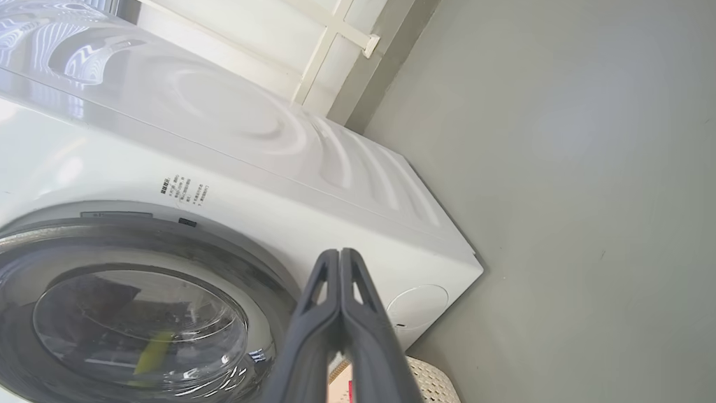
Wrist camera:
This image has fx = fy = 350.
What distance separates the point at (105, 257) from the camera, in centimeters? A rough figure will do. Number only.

34

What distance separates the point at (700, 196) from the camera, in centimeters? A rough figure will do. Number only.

35

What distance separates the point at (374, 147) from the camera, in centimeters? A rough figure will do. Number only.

72

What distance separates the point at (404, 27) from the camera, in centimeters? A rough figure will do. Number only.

101

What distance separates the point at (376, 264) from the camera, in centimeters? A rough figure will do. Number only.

46

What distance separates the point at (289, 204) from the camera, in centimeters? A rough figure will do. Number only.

39

